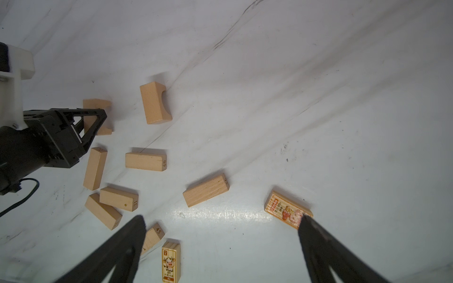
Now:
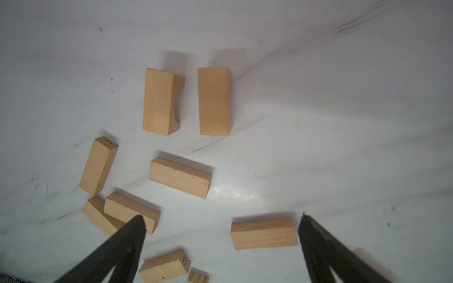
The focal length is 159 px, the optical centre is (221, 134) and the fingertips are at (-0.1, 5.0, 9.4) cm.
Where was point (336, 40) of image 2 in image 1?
[216, 53]
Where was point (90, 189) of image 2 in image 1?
[90, 186]
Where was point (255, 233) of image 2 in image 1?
[198, 188]
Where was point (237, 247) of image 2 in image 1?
[189, 204]
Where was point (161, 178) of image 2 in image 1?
[133, 163]
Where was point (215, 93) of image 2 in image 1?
[150, 97]
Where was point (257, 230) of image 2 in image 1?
[199, 186]
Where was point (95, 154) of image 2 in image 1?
[92, 158]
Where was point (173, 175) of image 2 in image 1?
[139, 159]
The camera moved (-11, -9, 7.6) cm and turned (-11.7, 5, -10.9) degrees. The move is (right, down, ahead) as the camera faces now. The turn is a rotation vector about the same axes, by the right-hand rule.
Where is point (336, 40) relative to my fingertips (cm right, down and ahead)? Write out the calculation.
In image 1: (216, 53)
Lens distortion: small
Corrected for the turn = (216, 53) rotated by (11.7, -5, 10.9) degrees = (221, 6)
Disparity in x = 221 - 336 = -115 px
Pixels from centre = 221 - 221 = 0 px
Depth = (focal length · move right - pixels from centre · move ahead) / disparity = (159 · (-11) - 0 · 7.6) / (-115) = (-1749 - 0) / (-115) = -1749 / (-115) = 15.2 cm
Right of the camera ≈ 11.1 cm
Down from the camera ≈ -8.4 cm
Offset = (right, down, depth) - fingertips = (11.1, -8.4, 15.2) - (-0.1, 5.0, 9.4) = (11.2, -13.4, 5.8) cm
Is that point where the fingertips would close? no
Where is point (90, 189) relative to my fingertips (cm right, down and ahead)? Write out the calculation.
In image 1: (90, 186)
Lens distortion: small
Corrected for the turn = (90, 186) rotated by (11.7, -5, 10.9) degrees = (64, 127)
Disparity in y = 127 - 189 = -62 px
Pixels from centre = 127 - 134 = -7 px
Depth = (focal length · move down - pixels from centre · move ahead) / disparity = (159 · (-9) - (-7) · 7.6) / (-62) = (-1431 - (-53.2)) / (-62) = -1377.8 / (-62) = 22.2 cm
Right of the camera ≈ -18.3 cm
Down from the camera ≈ 7.3 cm
Offset = (right, down, depth) - fingertips = (-18.3, 7.3, 22.2) - (-0.1, 5.0, 9.4) = (-18.2, 2.3, 12.8) cm
Is that point where the fingertips would close? no
